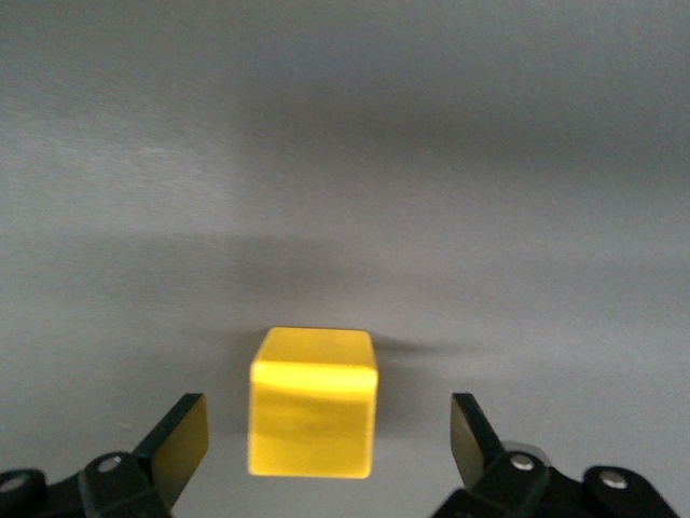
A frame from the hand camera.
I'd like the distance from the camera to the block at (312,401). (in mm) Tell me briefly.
The z-distance from the camera to the block at (312,401) is 163 mm.

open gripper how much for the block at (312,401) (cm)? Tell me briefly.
The block at (312,401) has a width of 5.0 cm.

